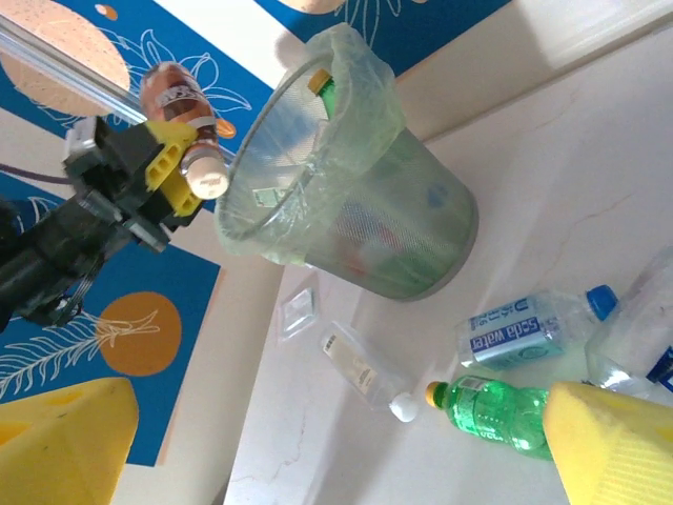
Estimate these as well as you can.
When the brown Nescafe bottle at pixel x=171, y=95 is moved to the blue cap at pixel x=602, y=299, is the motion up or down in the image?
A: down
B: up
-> A
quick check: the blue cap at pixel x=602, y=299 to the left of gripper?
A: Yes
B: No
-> B
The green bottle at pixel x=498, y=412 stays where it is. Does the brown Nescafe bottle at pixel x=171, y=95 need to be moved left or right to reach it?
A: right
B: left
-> A
